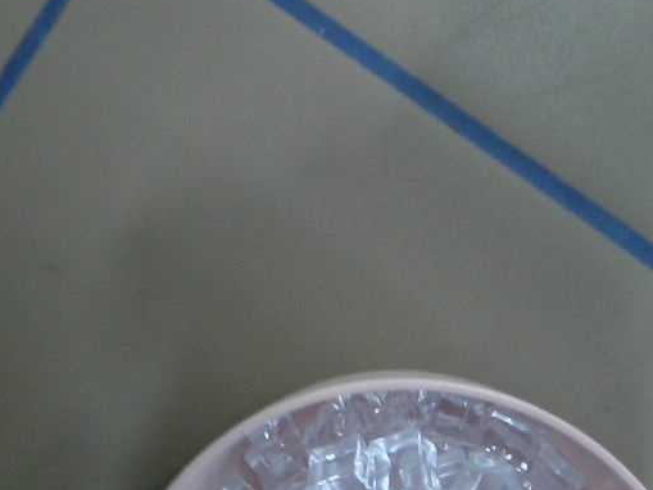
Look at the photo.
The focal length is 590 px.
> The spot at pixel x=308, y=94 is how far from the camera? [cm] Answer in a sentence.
The z-distance from the camera to the spot at pixel x=308, y=94 is 28.3 cm.
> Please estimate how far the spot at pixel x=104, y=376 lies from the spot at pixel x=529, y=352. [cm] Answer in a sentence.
The actual distance between the spot at pixel x=104, y=376 and the spot at pixel x=529, y=352 is close to 20.9 cm.
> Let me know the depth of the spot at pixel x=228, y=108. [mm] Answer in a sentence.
In this image, the depth of the spot at pixel x=228, y=108 is roughly 286 mm.
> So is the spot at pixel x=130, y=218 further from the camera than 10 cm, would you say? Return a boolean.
True
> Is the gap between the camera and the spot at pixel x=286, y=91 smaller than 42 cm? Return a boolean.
True
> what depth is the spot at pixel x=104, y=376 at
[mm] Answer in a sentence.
The spot at pixel x=104, y=376 lies at roughly 299 mm from the camera.
